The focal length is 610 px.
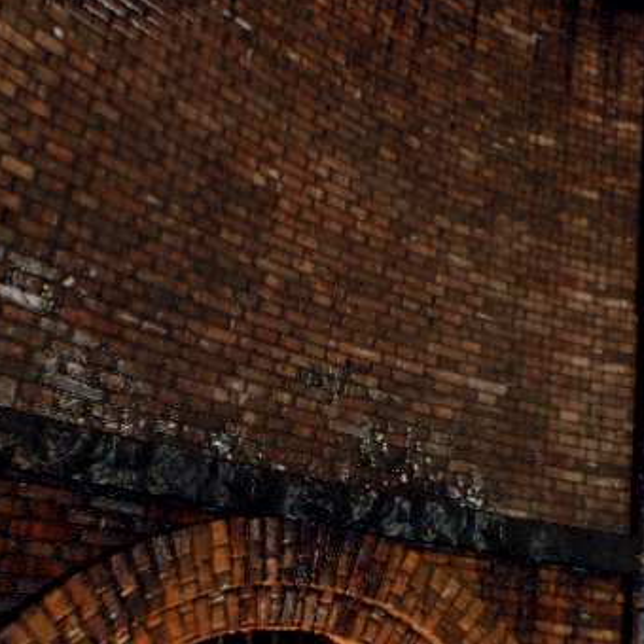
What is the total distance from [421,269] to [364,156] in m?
0.92

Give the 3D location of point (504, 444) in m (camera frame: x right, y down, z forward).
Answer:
(1.36, 0.92, 4.43)

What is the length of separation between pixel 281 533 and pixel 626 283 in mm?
3551

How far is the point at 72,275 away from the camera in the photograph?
329cm

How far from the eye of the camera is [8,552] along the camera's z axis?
9.01 ft

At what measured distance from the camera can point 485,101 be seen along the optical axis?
537 cm

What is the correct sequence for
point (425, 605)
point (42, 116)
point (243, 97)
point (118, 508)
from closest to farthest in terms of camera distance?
point (118, 508) < point (42, 116) < point (425, 605) < point (243, 97)

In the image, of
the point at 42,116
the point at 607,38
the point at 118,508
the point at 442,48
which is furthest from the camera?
the point at 607,38

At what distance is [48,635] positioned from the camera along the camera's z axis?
8.65 feet

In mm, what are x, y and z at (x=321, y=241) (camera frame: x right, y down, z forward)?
(-8, -512, 4322)

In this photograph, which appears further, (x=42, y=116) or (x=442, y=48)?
(x=442, y=48)

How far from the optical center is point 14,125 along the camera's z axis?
3271mm

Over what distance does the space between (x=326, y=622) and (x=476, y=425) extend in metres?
1.78

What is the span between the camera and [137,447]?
3160 millimetres

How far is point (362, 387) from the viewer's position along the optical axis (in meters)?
4.15

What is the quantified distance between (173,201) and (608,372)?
3.49 m

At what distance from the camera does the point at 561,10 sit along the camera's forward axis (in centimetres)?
595

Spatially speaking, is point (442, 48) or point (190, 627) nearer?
point (190, 627)

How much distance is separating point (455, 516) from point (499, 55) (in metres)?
3.85

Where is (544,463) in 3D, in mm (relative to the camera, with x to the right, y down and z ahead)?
(1671, 1074, 4449)

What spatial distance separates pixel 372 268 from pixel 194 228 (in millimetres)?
1314

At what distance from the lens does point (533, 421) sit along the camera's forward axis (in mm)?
4542
